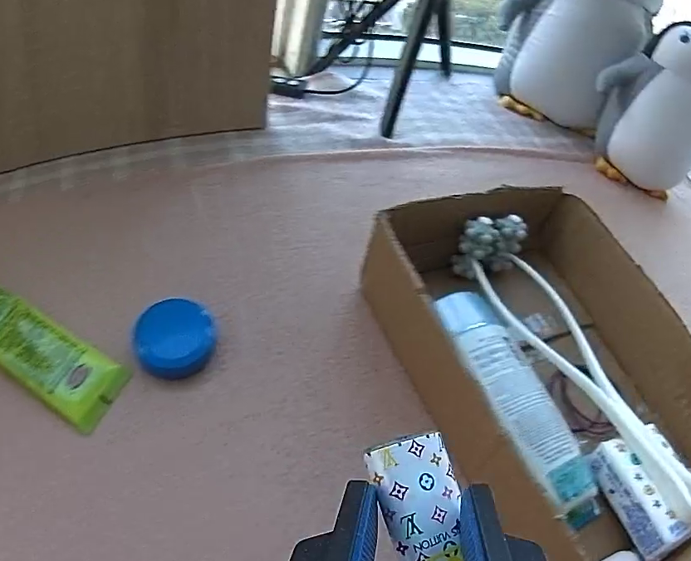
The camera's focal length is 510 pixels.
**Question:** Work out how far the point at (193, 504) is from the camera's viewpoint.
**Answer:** 231 mm.

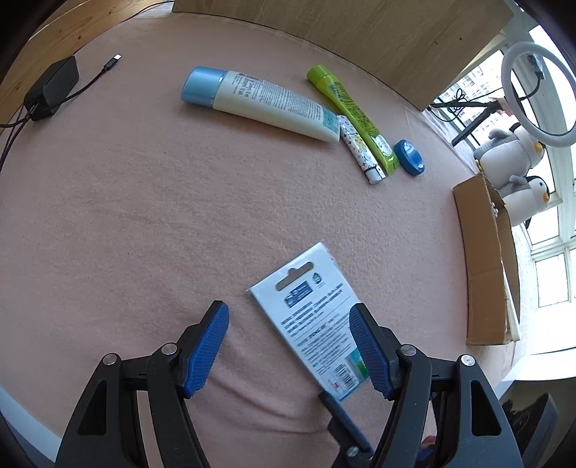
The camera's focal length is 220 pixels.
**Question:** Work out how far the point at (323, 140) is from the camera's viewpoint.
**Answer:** 181 mm.

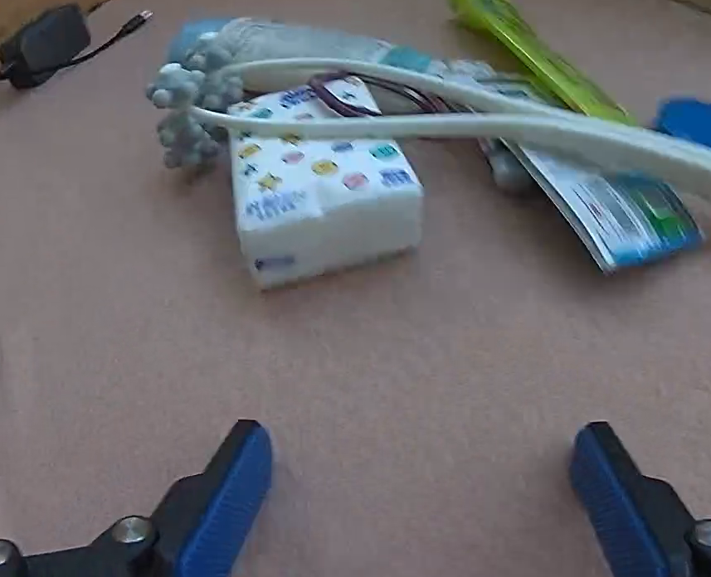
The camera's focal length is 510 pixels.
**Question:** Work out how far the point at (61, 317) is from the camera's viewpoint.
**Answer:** 175 mm.

